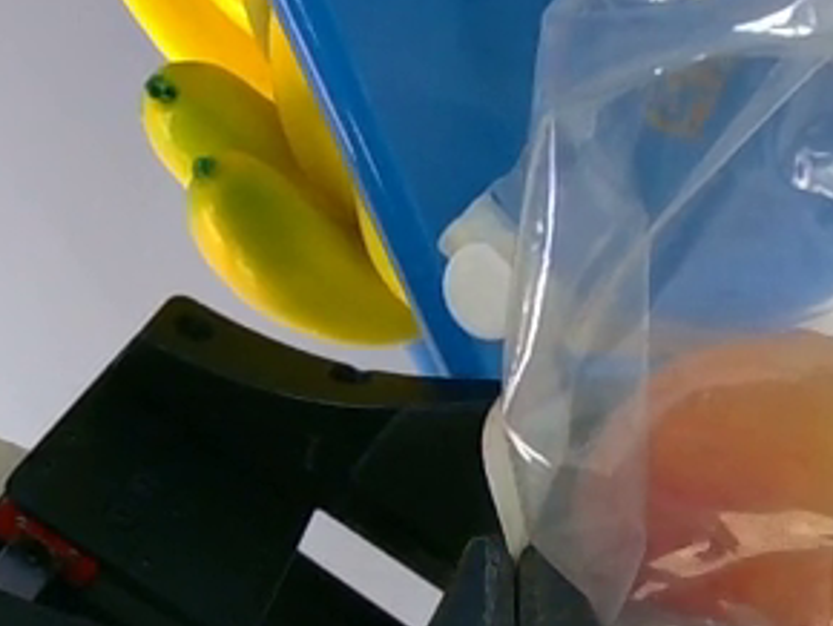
Looking through the camera, how would the food at [802, 489] have to move, left/right, up/down and forward/back, to end up at the fruit at [274, 245]? (in inches) left: 4.1 inches, then up: 2.1 inches, then forward: 4.1 inches
Considering the gripper fingers open to 2 inches, is the fruit at [274, 245] too wide to fit between them? Yes or no? no
